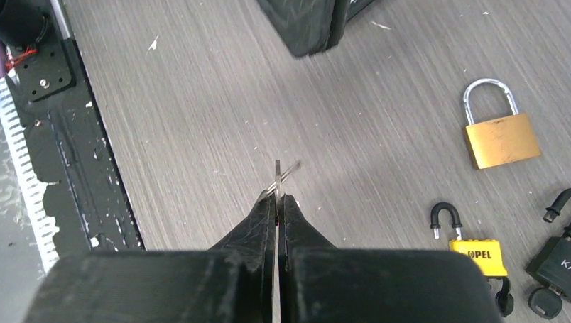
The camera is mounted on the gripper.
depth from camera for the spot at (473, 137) 13.3 in.
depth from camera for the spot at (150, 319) 1.1 in.
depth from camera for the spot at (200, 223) 14.6 in.
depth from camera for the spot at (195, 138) 15.1 in.
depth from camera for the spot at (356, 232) 13.8 in.
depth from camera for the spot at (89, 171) 15.4 in.
